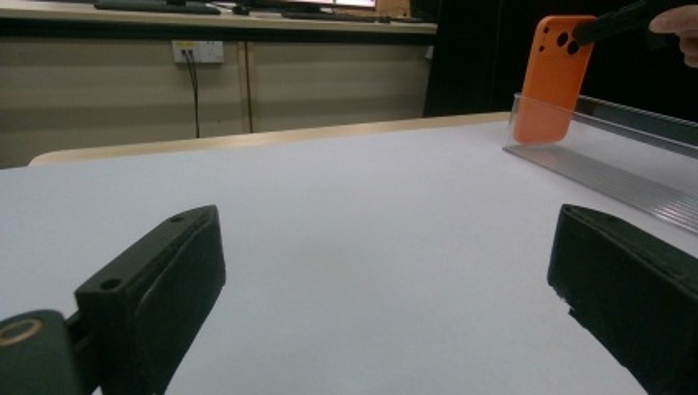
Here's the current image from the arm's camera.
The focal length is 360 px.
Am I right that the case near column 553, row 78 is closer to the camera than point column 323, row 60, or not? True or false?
true
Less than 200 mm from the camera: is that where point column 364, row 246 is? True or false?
false
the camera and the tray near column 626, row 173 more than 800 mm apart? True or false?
false
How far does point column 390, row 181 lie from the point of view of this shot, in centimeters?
36.4 cm
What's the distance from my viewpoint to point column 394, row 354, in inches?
7.3 in
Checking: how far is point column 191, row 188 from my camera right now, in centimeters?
32.3 cm
